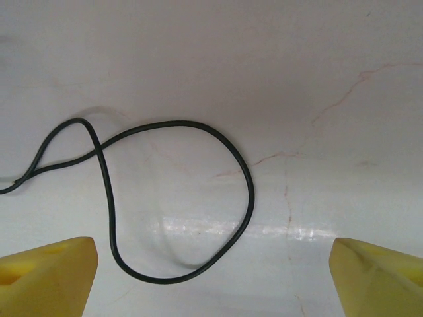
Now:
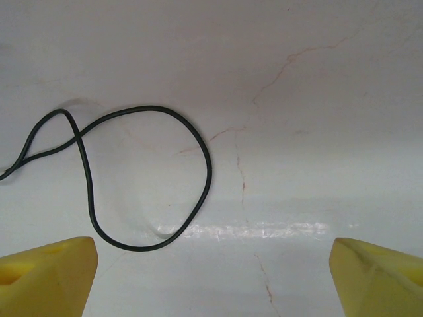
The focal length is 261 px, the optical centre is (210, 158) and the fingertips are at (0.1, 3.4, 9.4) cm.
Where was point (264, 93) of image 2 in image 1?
[326, 115]
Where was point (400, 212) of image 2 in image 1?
out of view
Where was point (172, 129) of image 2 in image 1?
[210, 148]
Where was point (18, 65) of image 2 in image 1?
[31, 64]
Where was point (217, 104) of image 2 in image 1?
[266, 124]
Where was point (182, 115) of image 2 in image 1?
[223, 135]
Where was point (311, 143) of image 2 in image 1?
[378, 177]
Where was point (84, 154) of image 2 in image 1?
[105, 169]
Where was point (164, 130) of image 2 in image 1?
[201, 149]
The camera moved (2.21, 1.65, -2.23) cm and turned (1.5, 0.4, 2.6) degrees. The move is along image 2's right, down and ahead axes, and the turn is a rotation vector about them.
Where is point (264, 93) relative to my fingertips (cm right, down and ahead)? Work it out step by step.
In image 1: (326, 115)
Lens distortion: small
Without the rotation = (326, 115) rotated by (-1.5, -0.4, -2.6) degrees = (321, 117)
Disparity in x = 321 - 264 = 57 px
Pixels from centre = 321 - 210 = 111 px
Depth = (focal length * move right - pixels from centre * move ahead) / disparity = (261 * 2.21 - 111 * (-2.23)) / 57 = (576.81 - (-247.53)) / 57 = 824.34 / 57 = 14.5 cm
Right of the camera = (x - centre x) * depth / focal length = (264 - 210) * 14.5 / 261 = 3.0 cm
Down from the camera = (y - centre y) * depth / focal length = (93 - 158) * 14.5 / 261 = -3.6 cm
From the fingertips = (right, down, depth) - fingertips = (3.0, -3.6, 14.5) - (0.1, 3.4, 9.4) = (2.9, -7.0, 5.1) cm
If I closed now, would that point be between the fingertips? no
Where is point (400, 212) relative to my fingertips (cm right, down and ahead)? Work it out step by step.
In image 1: out of view, so can't triangulate
Estimated depth ~ 14.1 cm
Right of the camera ~ 10.5 cm
Down from the camera ~ 3.0 cm
From the fingertips = (right, down, depth) - fingertips = (10.5, 3.0, 14.1) - (0.1, 3.4, 9.4) = (10.4, -0.4, 4.7) cm
If I closed now, would that point be between the fingertips? no
